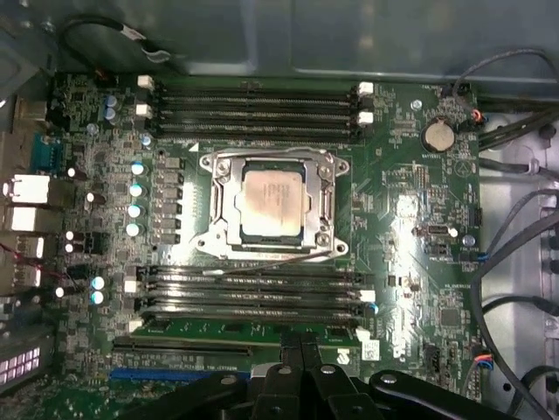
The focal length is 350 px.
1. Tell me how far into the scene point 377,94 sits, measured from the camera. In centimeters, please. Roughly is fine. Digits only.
24
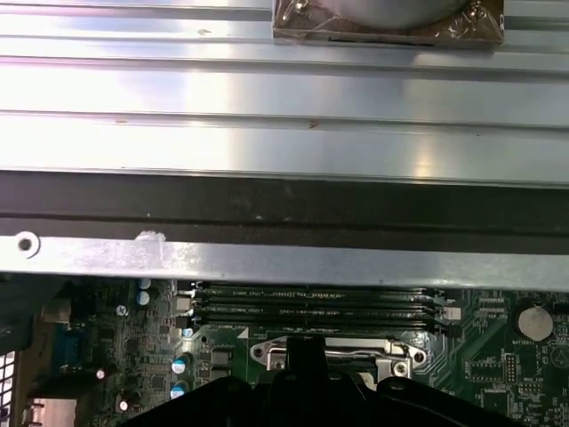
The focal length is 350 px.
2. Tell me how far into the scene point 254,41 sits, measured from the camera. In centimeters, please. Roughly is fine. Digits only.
25
